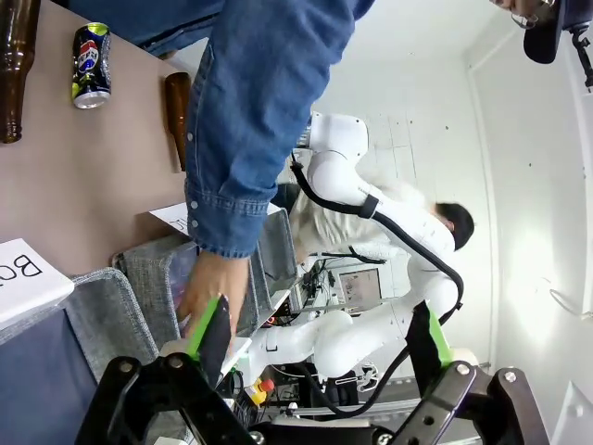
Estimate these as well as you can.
Not the pixel distance, the real one: how far is the surface at (426, 60) from the surface at (45, 427)?
A: 3.9m B: 2.3m
A
Report the depth value at the surface at (86, 255).
A: 1.1m B: 0.4m C: 0.6m
B
Give me the direct distance from the surface at (362, 281) to the surface at (86, 255).
A: 4.3m B: 1.6m C: 2.6m
C
please estimate depth for the surface at (65, 354)
A: 0.3m B: 1.3m C: 0.6m
A
Which is farther out, the surface at (328, 106) or the surface at (362, 281)?
A: the surface at (362, 281) B: the surface at (328, 106)
B
Give me the range from the camera to the surface at (426, 60).
A: 3.1m B: 1.5m C: 0.7m
A
So how far away from us is the surface at (555, 373) in this picture?
A: 3.0m B: 2.0m C: 6.6m D: 4.4m
B
